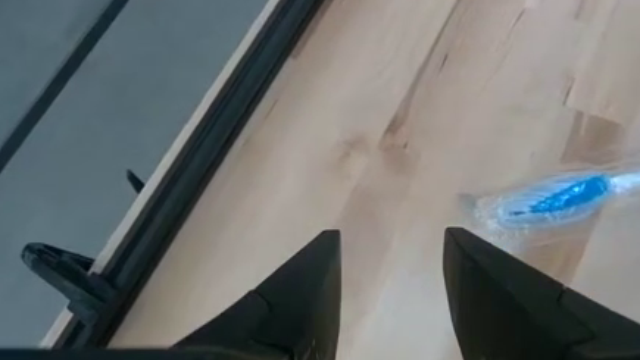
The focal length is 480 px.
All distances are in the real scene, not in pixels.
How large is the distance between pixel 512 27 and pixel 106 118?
1.587 m

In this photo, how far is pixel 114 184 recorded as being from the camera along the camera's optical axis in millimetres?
1533

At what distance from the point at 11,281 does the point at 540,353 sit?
5.817ft

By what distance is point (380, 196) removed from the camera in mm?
290

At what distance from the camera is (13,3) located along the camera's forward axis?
2053 millimetres

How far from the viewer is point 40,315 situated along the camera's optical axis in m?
1.440

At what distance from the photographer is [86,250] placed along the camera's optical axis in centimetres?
147.4

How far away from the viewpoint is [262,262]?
0.298 meters

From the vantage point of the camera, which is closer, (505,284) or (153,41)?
(505,284)

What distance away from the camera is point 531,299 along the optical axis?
0.069 meters

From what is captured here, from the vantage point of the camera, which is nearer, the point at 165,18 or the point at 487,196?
the point at 487,196

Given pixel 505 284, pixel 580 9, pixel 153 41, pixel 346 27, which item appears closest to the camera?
pixel 505 284

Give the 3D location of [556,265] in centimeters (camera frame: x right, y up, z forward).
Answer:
(12.5, -4.5, 24.5)

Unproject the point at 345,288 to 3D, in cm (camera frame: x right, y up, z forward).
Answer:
(1.5, -6.2, 27.7)

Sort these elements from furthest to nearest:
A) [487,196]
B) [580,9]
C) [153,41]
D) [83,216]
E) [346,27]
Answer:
1. [153,41]
2. [83,216]
3. [346,27]
4. [580,9]
5. [487,196]

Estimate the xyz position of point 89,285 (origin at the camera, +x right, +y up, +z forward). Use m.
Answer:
(-0.137, -0.063, 0.295)

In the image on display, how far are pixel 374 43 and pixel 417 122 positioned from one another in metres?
0.072

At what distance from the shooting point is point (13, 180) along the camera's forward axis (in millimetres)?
1678

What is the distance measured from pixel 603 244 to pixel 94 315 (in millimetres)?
289

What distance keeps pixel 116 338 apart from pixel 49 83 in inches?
70.28

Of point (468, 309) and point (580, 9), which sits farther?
point (580, 9)

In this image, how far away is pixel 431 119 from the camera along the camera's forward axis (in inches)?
11.68

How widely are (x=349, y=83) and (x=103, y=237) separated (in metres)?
1.343
